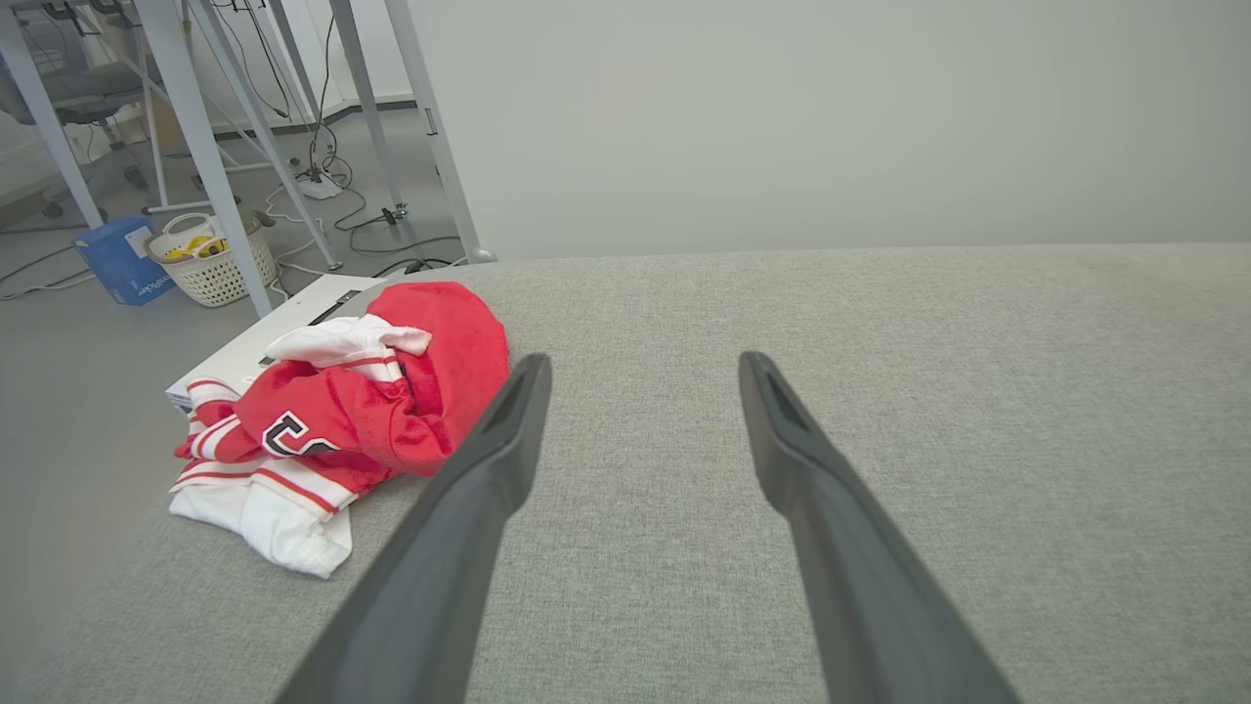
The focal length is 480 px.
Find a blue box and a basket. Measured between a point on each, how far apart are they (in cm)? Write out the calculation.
Blue box: at (128, 272), depth: about 117.4 cm
Basket: at (206, 277), depth: about 111.8 cm
Offset across the image: about 27.4 cm
Depth offset = 117.4 - 111.8 = 5.6 cm
Straight-line distance = sqrt(offset across the image^2 + depth offset^2) = sqrt(27.4^2 + 5.6^2) = 28.0 cm
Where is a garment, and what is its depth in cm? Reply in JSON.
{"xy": [363, 409], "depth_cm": 23.8}
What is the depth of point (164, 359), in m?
1.03
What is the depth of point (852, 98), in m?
0.54
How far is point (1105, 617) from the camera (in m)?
0.18
